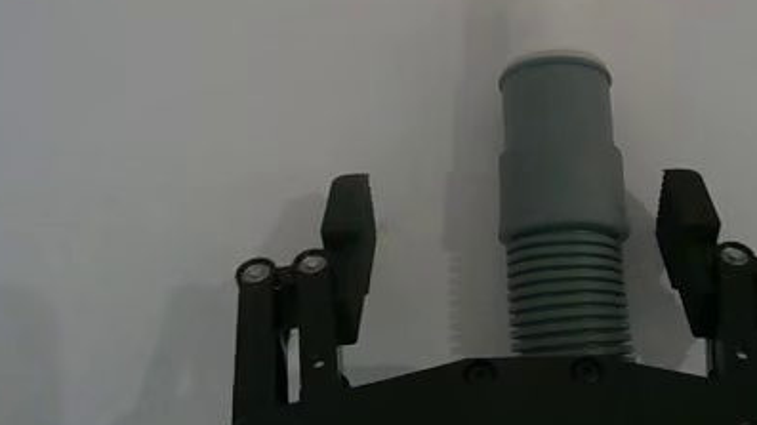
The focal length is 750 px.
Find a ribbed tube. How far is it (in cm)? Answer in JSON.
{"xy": [565, 273], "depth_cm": 15.2}
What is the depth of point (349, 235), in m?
0.150
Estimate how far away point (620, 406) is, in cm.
10.3
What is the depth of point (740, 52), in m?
0.192
